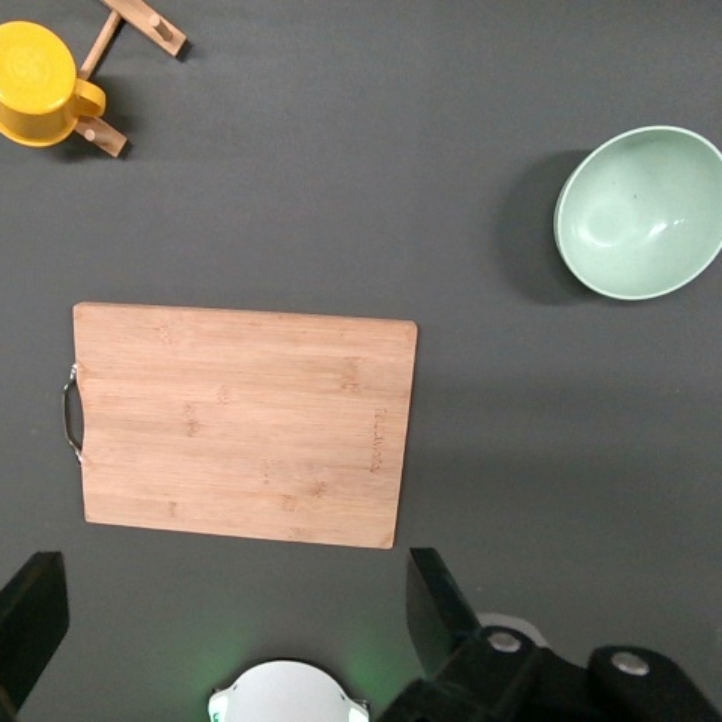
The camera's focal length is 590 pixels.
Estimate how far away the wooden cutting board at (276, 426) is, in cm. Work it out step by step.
Actual span ≈ 32.5 cm
Opposite edges: (82, 414), (405, 435)
Span in the image = √((405 - 82)² + (435 - 414)²) = 324 px
Depth = focal length × actual span / span in the image = 590 × 32.5 / 324 = 59.2 cm
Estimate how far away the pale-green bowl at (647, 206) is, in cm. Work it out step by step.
Actual span ≈ 13.1 cm
Opposite edges: (590, 156), (703, 269)
Span in the image = √((703 - 590)² + (269 - 156)²) = 160 px
Depth = focal length × actual span / span in the image = 590 × 13.1 / 160 = 48.3 cm
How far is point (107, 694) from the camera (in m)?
0.703
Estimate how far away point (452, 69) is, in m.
0.493
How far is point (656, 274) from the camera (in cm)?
49.0
